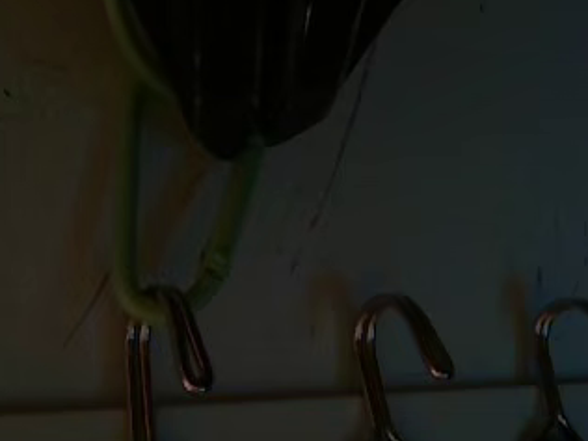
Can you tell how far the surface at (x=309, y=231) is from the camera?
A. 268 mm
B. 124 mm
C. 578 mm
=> B
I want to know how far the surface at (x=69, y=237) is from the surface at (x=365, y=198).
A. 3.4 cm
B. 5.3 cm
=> B
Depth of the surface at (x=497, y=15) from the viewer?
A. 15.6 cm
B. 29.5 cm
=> A
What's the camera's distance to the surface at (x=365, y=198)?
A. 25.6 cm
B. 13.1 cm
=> B
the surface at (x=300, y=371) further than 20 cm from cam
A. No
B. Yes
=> A
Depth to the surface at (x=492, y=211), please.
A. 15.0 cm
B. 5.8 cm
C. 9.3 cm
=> A
